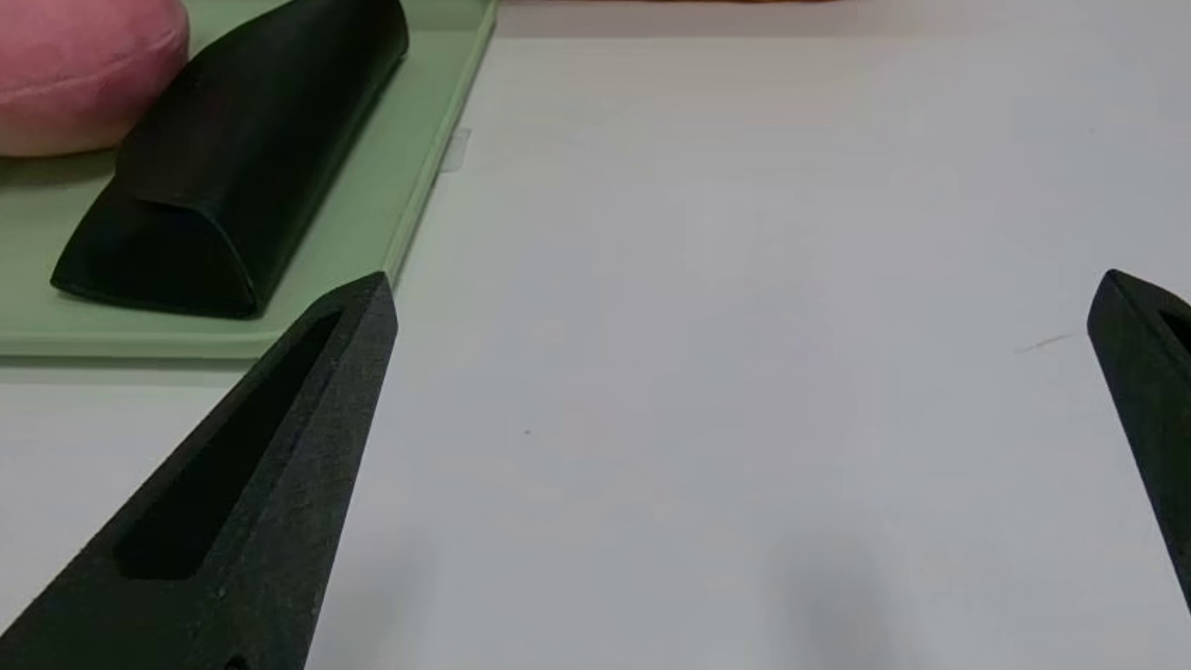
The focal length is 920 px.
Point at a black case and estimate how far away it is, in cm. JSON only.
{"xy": [240, 147], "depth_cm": 27.8}
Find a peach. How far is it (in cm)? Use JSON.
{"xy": [4, 41], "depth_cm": 28.2}
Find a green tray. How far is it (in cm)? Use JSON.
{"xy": [345, 252], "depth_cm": 29.6}
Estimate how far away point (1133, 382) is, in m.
0.11
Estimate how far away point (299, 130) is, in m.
0.30
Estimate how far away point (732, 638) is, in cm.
19.5
